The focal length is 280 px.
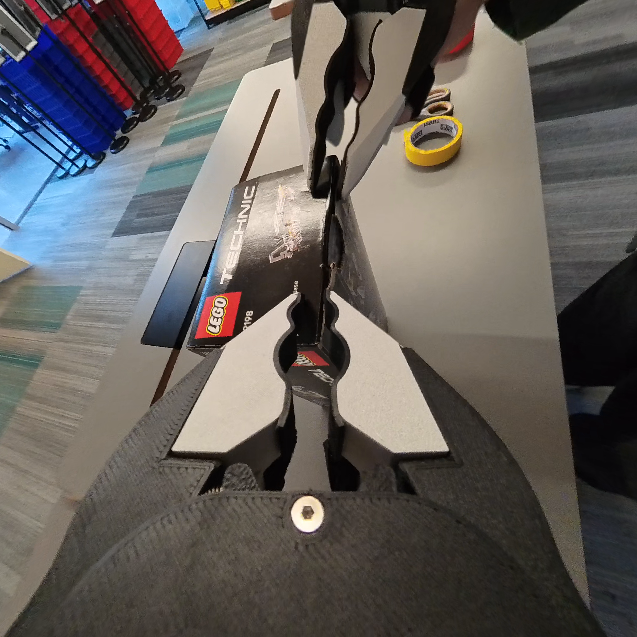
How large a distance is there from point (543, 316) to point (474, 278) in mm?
95

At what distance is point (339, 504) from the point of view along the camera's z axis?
51 millimetres

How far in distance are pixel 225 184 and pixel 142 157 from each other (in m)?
2.777

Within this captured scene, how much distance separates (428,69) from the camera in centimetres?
15.9

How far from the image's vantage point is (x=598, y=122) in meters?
1.270

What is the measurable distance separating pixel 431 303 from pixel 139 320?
586 millimetres

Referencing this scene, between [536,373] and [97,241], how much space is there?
3.004 meters

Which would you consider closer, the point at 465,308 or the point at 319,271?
the point at 319,271

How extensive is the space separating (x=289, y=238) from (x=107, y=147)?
4.177 metres

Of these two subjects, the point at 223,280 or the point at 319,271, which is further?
the point at 223,280

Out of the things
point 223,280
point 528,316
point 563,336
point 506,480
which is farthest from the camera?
point 563,336

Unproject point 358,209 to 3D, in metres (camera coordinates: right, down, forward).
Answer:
(0.076, -0.205, 0.524)

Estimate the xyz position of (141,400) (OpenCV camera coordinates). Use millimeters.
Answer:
(-324, 151, 503)

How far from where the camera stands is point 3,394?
1.890 metres

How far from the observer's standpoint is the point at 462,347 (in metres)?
0.367

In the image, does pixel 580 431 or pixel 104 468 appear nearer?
pixel 104 468

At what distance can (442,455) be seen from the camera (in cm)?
6.3

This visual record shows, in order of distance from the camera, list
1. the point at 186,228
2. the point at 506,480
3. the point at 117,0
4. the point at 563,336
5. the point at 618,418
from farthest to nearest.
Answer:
1. the point at 117,0
2. the point at 186,228
3. the point at 563,336
4. the point at 618,418
5. the point at 506,480

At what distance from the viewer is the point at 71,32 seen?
2774 mm

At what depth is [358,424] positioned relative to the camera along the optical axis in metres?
0.070

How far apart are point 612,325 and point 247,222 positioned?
0.530 meters

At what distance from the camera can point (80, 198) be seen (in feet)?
9.204

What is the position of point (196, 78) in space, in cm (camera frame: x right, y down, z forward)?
(-134.0, -264.8, 307.1)
